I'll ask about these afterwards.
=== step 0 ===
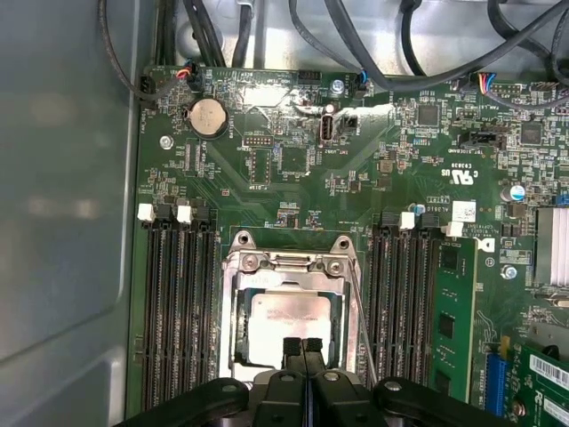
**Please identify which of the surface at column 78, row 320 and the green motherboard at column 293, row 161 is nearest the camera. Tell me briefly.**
Going with the surface at column 78, row 320.

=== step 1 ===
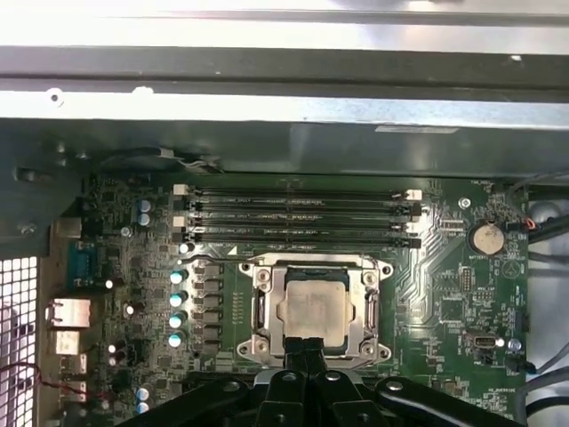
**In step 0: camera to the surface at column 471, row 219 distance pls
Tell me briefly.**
Somewhere near 0.195 m.

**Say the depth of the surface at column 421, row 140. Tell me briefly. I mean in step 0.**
That's 0.197 m.

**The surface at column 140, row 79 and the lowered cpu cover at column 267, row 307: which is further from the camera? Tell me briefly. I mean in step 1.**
I'd go with the lowered cpu cover at column 267, row 307.

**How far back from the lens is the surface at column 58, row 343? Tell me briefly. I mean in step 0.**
I'd estimate 0.140 m.

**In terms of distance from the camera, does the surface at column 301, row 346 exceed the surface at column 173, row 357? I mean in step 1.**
no

